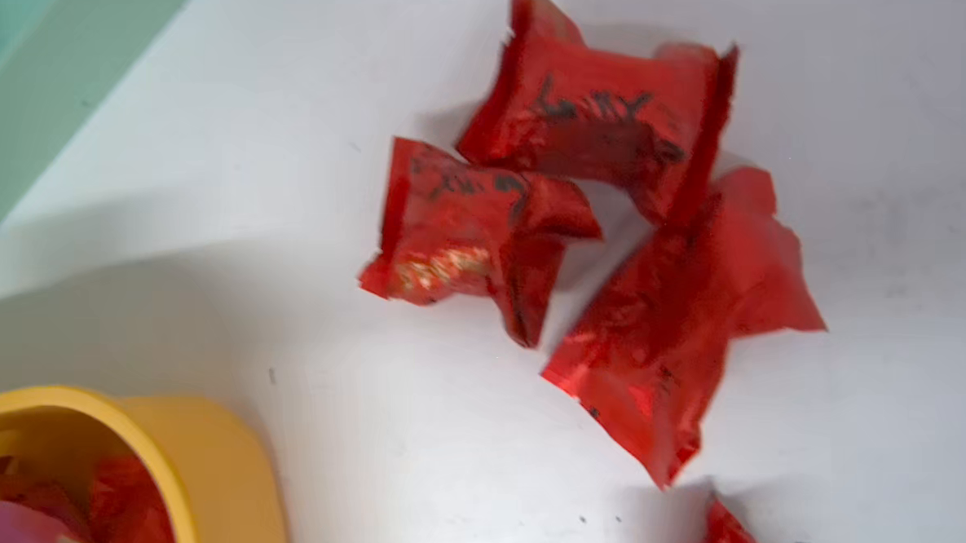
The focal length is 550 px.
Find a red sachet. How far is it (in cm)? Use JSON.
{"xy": [478, 227], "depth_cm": 16.4}
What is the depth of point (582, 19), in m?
0.20
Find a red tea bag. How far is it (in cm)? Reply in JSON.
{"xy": [712, 284], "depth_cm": 15.7}
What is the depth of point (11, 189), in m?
0.24
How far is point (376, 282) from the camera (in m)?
0.19
